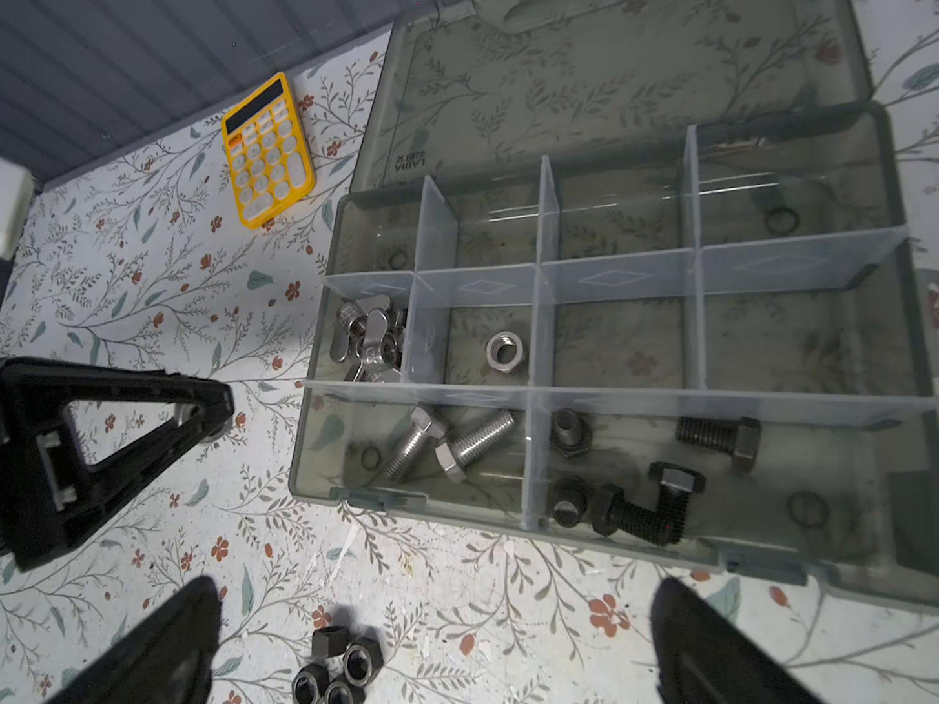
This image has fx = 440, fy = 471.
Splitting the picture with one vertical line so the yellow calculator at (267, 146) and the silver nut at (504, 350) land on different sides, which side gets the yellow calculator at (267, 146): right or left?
Left

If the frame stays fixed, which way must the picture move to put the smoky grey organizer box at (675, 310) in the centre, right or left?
Left

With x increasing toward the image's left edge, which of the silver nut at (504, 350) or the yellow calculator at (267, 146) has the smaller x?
The silver nut

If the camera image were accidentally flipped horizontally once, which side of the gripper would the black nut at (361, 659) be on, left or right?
Right

